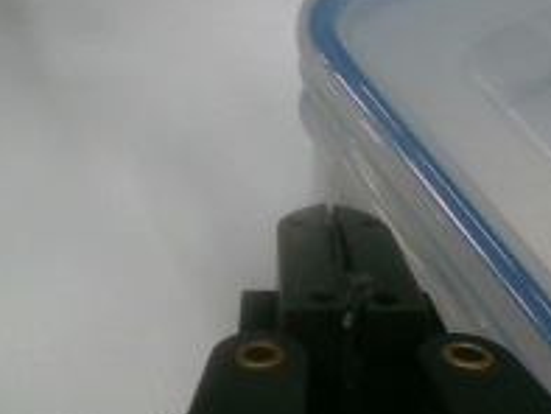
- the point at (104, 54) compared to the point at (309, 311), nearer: The point at (309, 311)
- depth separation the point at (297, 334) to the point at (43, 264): 80 millimetres
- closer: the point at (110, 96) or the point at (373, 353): The point at (373, 353)
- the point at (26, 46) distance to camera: 203 millimetres
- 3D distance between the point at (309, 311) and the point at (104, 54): 150 millimetres
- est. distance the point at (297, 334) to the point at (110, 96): 134 millimetres
